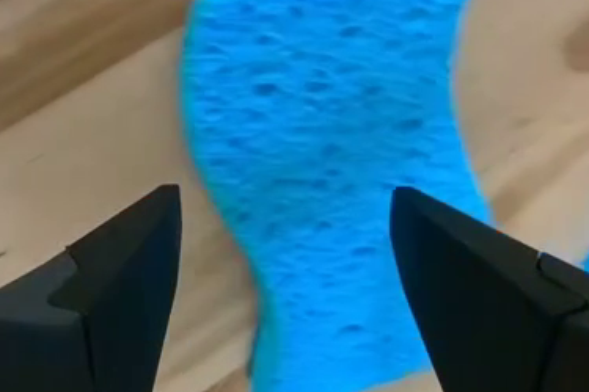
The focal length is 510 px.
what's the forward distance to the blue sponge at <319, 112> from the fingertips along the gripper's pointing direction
1.4cm

